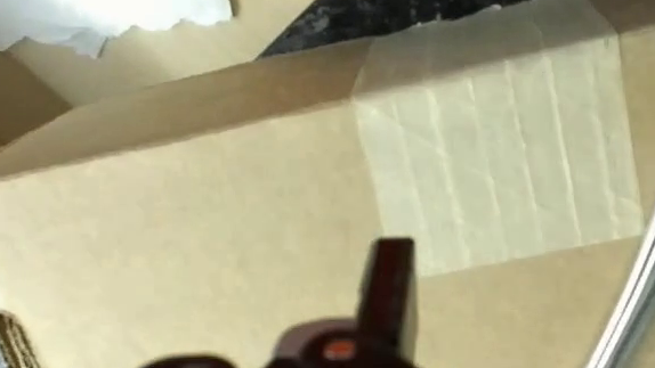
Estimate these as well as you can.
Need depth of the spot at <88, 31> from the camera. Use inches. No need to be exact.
19

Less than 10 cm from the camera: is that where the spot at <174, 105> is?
no

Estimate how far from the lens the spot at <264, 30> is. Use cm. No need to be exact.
47

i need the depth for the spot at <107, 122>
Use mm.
290

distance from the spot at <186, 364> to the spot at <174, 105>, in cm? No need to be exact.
18

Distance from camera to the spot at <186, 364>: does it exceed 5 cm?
yes

